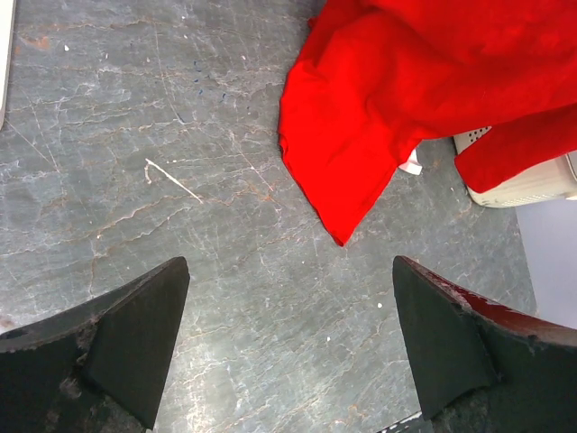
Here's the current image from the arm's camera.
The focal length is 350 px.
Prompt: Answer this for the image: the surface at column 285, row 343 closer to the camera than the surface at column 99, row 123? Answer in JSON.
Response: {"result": false}

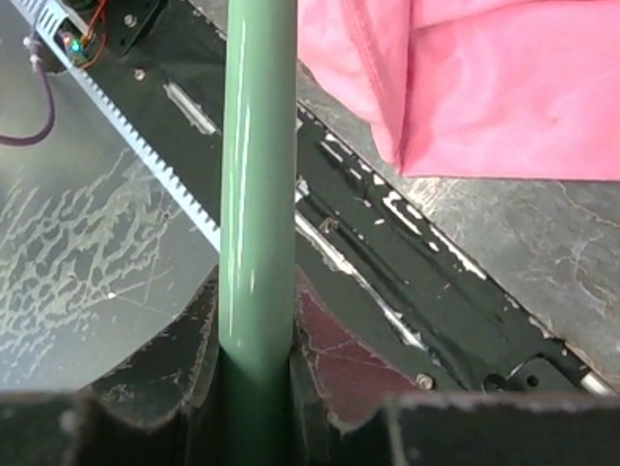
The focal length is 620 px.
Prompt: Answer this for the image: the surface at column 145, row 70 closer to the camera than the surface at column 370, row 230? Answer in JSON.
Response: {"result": false}

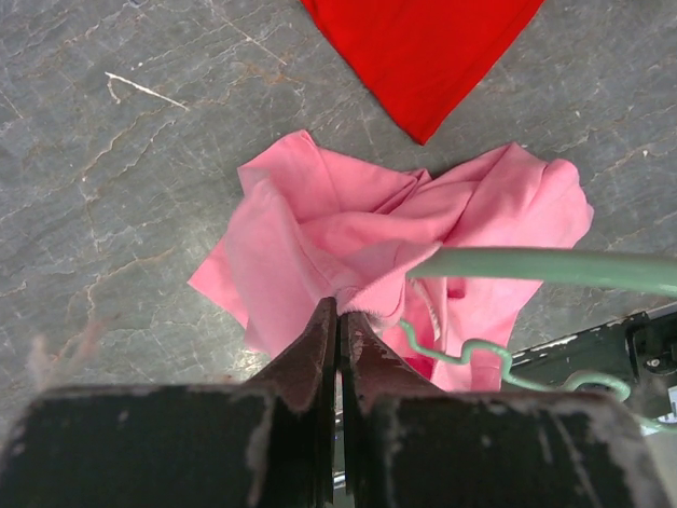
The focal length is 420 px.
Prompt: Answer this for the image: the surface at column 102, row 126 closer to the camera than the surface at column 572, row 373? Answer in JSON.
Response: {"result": true}

